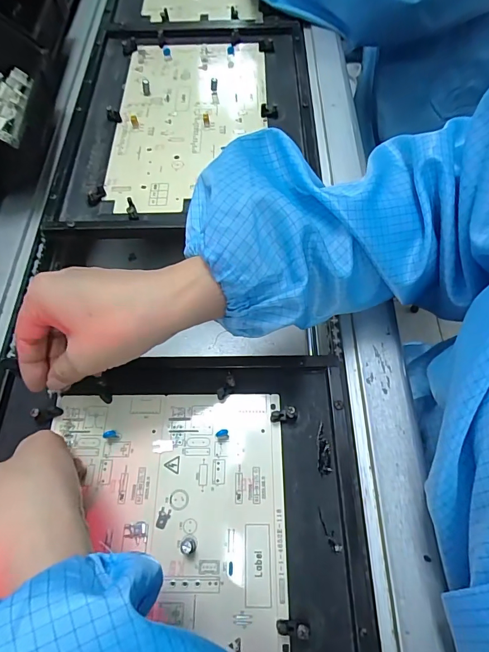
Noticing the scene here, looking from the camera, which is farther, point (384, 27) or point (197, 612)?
point (384, 27)

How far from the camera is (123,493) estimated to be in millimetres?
272

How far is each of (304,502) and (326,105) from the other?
0.41m

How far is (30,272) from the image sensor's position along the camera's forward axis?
1.188 ft

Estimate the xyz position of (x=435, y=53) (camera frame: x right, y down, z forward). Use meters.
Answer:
(0.269, -0.384, 0.545)

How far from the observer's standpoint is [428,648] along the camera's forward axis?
226mm

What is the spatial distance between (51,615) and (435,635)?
222 millimetres

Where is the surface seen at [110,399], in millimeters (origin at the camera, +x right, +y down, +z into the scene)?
(-104, 58, 302)

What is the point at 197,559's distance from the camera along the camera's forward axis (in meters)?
0.25

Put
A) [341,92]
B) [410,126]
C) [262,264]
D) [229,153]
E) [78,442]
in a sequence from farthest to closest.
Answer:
[410,126] > [341,92] > [78,442] > [229,153] > [262,264]

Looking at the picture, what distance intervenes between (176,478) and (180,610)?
7.8 centimetres

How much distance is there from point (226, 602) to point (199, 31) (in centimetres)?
62.8

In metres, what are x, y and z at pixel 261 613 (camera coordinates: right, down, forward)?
(0.011, 0.179, 0.241)

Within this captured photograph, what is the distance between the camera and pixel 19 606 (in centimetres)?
12.6

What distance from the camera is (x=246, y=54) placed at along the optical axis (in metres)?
0.50

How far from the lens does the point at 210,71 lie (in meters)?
0.49

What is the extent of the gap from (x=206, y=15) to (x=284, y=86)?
0.17 metres

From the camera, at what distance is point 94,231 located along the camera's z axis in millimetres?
370

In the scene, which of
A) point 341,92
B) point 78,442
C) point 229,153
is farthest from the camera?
point 341,92

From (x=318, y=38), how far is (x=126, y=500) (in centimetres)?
57.2

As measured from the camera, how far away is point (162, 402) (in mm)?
301

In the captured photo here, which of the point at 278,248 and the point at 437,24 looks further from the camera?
the point at 437,24

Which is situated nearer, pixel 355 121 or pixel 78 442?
pixel 78 442
